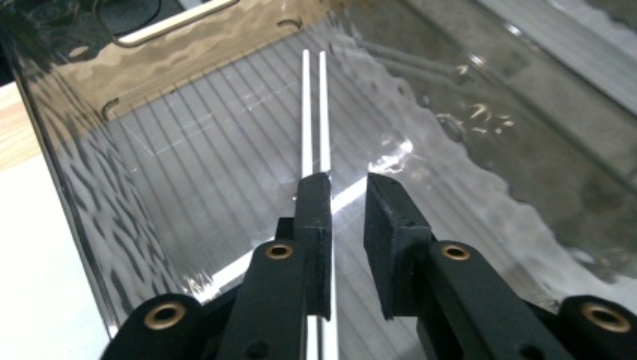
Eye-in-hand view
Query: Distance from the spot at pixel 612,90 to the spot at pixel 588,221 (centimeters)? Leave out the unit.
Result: 15.3
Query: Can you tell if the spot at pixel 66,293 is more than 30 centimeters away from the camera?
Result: no
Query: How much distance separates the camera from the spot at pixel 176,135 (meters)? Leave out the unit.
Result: 0.202
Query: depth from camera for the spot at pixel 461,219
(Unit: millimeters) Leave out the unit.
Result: 177
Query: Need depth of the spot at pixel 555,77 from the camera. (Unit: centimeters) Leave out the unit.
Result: 12.9
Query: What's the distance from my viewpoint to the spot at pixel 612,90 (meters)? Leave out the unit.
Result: 0.217
